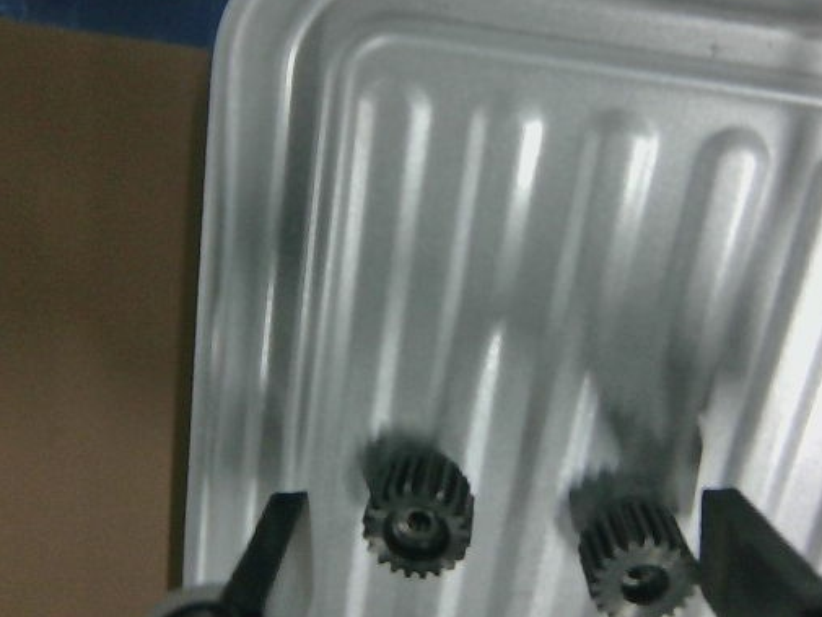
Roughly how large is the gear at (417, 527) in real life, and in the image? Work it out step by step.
Actual size ≈ 2.3 cm
Opposite edges: (413, 573), (424, 451)
Apparent size = √((424 - 413)² + (573 - 451)²) = 122 px
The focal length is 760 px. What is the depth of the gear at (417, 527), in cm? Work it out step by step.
Depth = focal length × actual size / apparent size = 760 × 2.3 / 122 = 14.3 cm
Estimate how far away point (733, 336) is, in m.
0.14
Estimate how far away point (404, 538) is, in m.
0.15
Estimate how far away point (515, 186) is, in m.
0.14
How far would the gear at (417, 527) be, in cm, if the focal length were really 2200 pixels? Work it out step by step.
Depth = focal length × actual size / apparent size = 2200 × 2.3 / 122 = 41.5 cm
